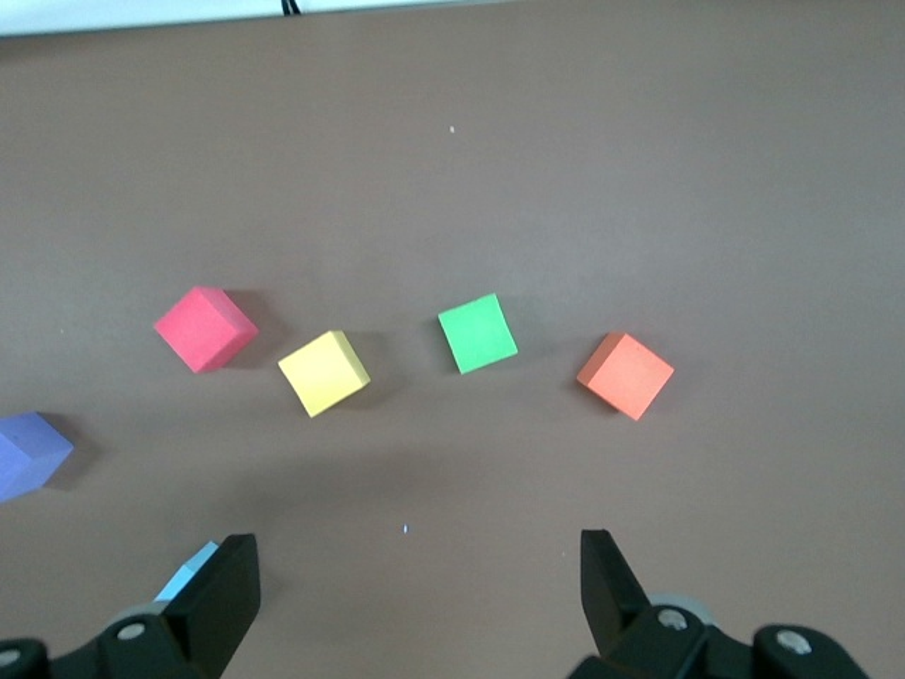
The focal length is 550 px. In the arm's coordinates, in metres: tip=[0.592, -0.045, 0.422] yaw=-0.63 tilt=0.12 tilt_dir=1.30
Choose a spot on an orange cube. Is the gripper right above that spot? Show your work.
Orange cube: at (627, 375)
Where the gripper would land: (459, 395)
Offset right in the picture ≈ 0.161 m
Offset up in the picture ≈ 0.023 m
Picture right, in the arm's axes = (cos(yaw), sin(yaw)) = (cos(-0.63), sin(-0.63)) = (0.808, -0.589)
Picture up, in the arm's axes = (-sin(yaw), cos(yaw)) = (0.589, 0.808)
Move = offset right × picture right + offset up × picture up = 0.161 × (0.808, -0.589) + 0.023 × (0.589, 0.808) = (0.144, -0.076) m
Goal = tip + move = (0.592, -0.045) + (0.144, -0.076) = (0.736, -0.121) m
Distance to move = √(0.144² + (-0.076)²) = 0.163 m
Lined up (within 0.02 m)? 0.163 ≥ 0.02, so no
